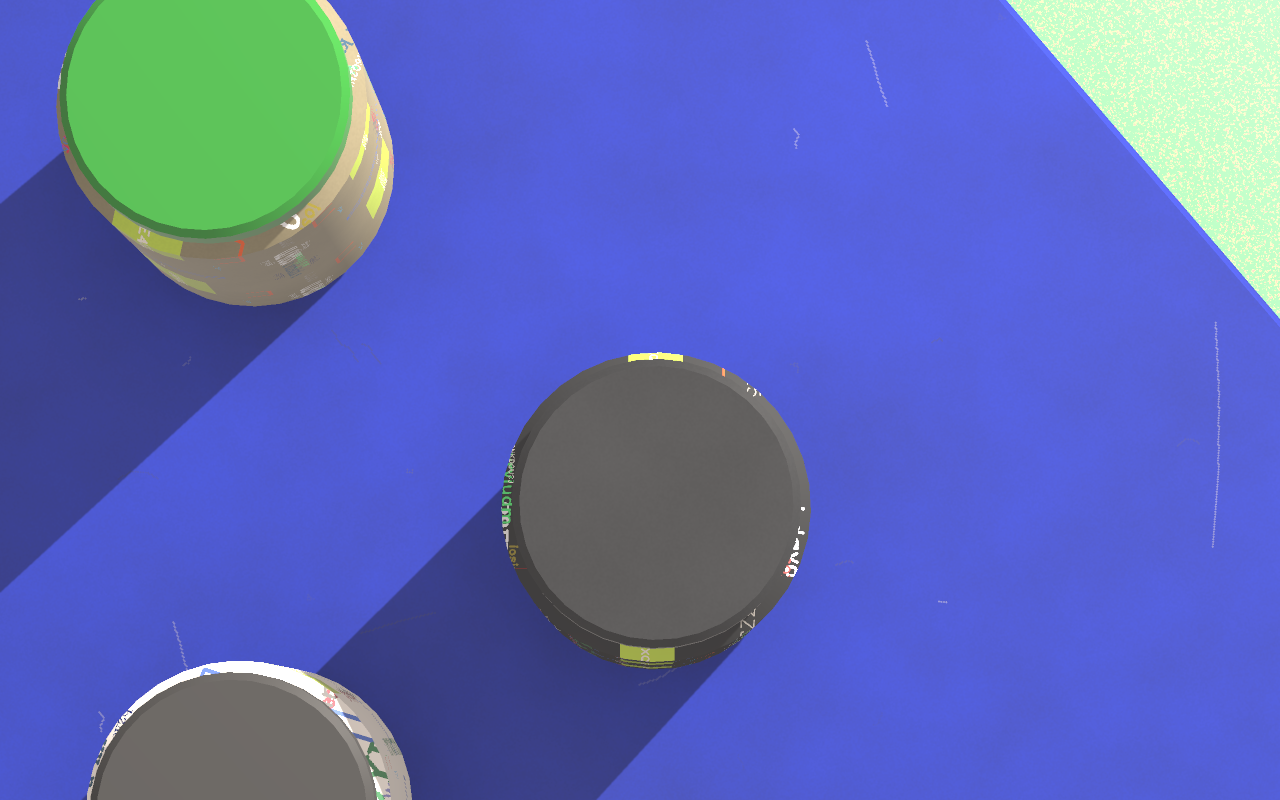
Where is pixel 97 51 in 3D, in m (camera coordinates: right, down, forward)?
(-0.137, -0.088, 1.109)

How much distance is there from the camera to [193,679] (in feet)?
3.68

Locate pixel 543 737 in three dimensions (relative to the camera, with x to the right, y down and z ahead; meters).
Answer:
(-0.027, 0.096, 1.245)

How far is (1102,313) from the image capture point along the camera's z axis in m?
1.25

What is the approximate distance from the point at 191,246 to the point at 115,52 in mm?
53

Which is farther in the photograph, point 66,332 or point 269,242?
point 66,332

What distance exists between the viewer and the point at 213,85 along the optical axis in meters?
1.11

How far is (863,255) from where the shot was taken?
1.25 metres

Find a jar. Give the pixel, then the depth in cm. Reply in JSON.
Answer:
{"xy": [655, 509], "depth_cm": 109.9}

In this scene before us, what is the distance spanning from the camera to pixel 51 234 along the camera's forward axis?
4.120 feet

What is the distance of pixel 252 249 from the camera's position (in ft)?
3.69

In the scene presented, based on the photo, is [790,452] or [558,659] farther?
[558,659]

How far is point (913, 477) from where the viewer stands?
4.102 feet

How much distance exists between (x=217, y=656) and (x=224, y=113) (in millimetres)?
201

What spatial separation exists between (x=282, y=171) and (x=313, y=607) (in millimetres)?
183

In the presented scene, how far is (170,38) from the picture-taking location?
110.9 centimetres

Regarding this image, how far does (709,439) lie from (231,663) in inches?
5.59
